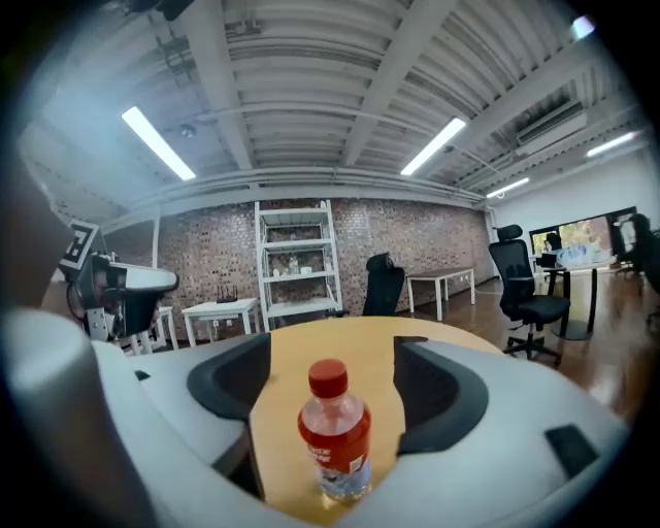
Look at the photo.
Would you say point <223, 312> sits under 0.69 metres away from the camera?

no

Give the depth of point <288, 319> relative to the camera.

2.21 metres

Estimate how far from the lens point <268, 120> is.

1.40 metres

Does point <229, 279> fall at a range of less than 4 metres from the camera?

yes

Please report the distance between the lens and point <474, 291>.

2.81 metres

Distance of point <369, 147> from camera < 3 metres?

yes

